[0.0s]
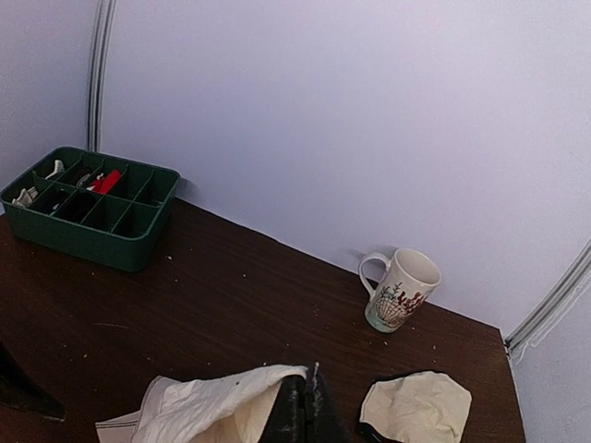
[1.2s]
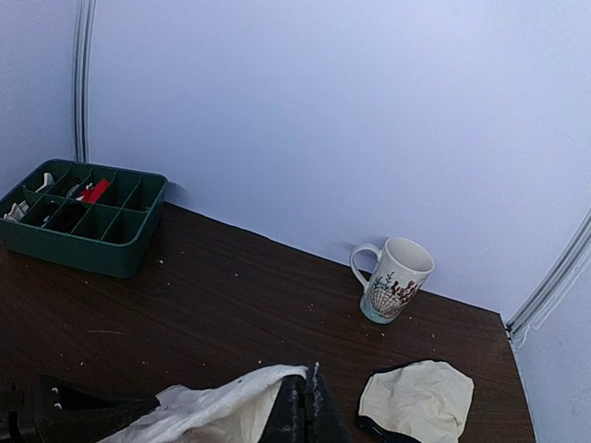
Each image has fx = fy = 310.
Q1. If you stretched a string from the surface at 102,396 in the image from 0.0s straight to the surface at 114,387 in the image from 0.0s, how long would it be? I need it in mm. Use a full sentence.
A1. As the crow flies, the surface at 102,396 in the image from 0.0s to the surface at 114,387 in the image from 0.0s is 22 mm.

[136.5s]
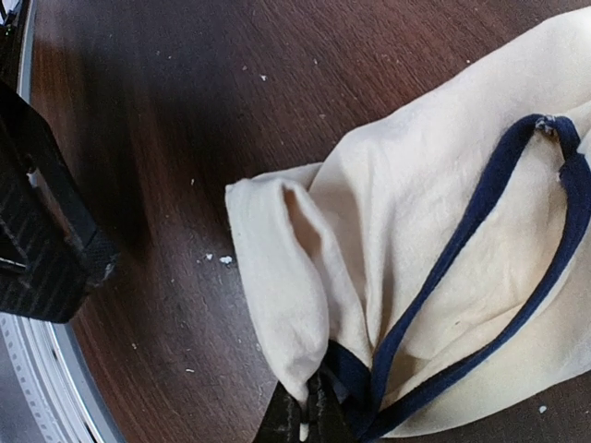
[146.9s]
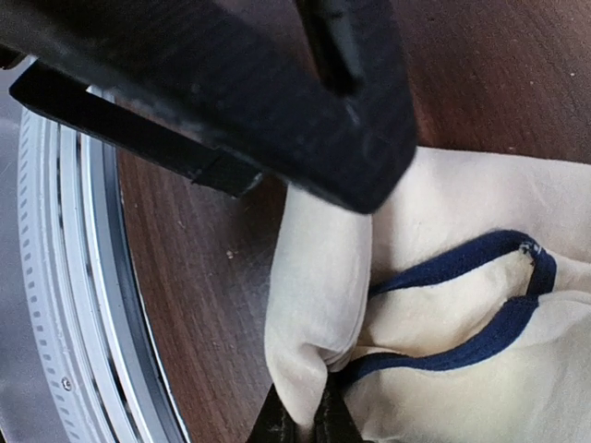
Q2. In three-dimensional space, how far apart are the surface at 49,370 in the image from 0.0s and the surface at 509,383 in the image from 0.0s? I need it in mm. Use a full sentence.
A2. Measured in 3D, the distance from the surface at 49,370 in the image from 0.0s to the surface at 509,383 in the image from 0.0s is 797 mm.

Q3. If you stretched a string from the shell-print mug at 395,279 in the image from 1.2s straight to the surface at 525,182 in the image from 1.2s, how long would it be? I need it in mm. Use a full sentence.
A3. The vector from the shell-print mug at 395,279 in the image from 1.2s to the surface at 525,182 in the image from 1.2s has a length of 326 mm.

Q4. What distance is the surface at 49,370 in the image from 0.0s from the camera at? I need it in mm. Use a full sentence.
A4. The distance from the camera to the surface at 49,370 in the image from 0.0s is 277 mm.

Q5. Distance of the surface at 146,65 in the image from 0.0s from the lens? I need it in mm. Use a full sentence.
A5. From where the picture was taken, the surface at 146,65 in the image from 0.0s is about 566 mm away.

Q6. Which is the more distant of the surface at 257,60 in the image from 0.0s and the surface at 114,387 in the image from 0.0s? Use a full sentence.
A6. Between the surface at 257,60 in the image from 0.0s and the surface at 114,387 in the image from 0.0s, the more distant from the lens is the surface at 257,60 in the image from 0.0s.

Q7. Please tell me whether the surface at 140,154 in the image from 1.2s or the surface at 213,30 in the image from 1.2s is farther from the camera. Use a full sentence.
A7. Looking at the surface at 140,154 in the image from 1.2s and the surface at 213,30 in the image from 1.2s, the one further back is the surface at 140,154 in the image from 1.2s.

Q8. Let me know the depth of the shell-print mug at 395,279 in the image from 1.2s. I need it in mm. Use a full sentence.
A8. The z-distance from the camera to the shell-print mug at 395,279 in the image from 1.2s is 473 mm.

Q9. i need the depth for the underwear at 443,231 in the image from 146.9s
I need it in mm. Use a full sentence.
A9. In camera coordinates, the underwear at 443,231 in the image from 146.9s has a depth of 80 mm.

